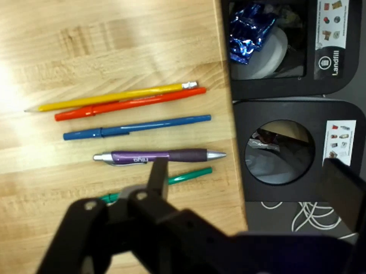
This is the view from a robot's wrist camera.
Which is further off, the green pen near (190, 175) or the Landfill bin near (273, 88)?
My answer is the Landfill bin.
Report the depth difference of the round-holed black bin near (292, 193) with respect to the yellow pencil near (114, 97).
My estimate is 569 millimetres.
More than 100 millimetres between the camera and the spot at pixel (216, 121)? Write 1 for yes and 0 for no.
1
Tell me which of the spot at pixel (15, 248) and the blue capped pen near (140, 125) is more distant from the lens.
The spot at pixel (15, 248) is the farther one.
The red capped pen near (140, 101) — depth?
Estimated at 280 millimetres.
the spot at pixel (196, 156) further than 100 millimetres from cam
Write 1 for yes and 0 for no.
1
Compute the norm of the vector from the yellow pencil near (114, 97) to the Landfill bin near (273, 88).
roughly 584 millimetres
